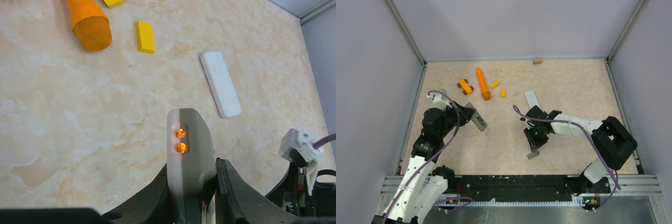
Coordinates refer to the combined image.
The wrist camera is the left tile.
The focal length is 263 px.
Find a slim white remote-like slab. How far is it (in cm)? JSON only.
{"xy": [220, 84], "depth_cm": 50.3}
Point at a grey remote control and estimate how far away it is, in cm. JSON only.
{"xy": [188, 138], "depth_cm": 11.7}
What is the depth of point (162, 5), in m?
0.48
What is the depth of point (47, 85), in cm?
31.8
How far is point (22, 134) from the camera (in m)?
0.29
